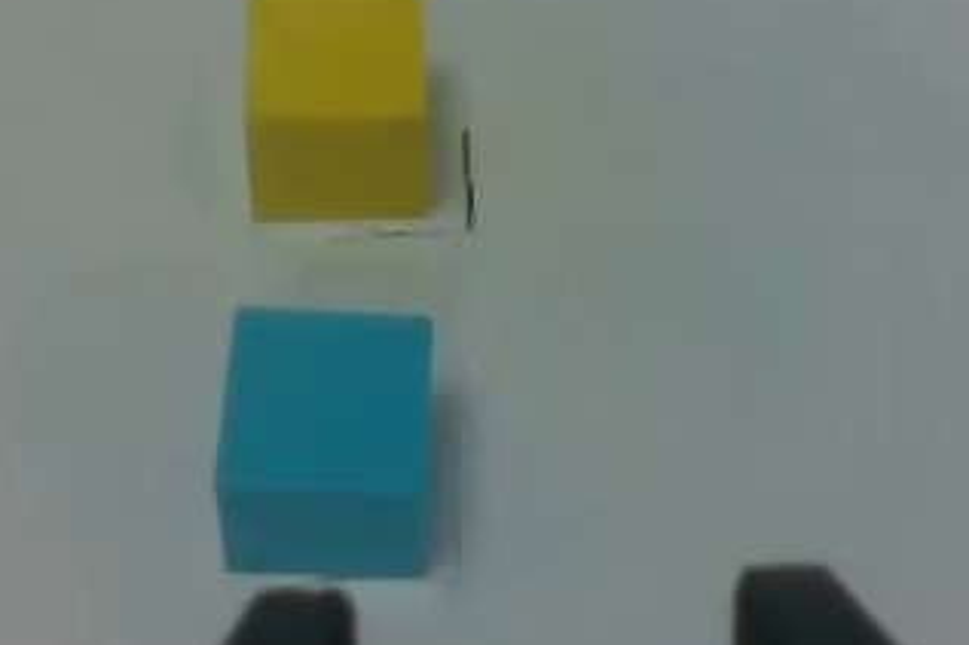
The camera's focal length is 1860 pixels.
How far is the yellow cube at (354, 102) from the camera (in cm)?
41.0
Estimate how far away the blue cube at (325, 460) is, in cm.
38.2
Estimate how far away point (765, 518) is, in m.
0.402
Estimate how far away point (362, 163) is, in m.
0.427
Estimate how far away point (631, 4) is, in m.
0.494
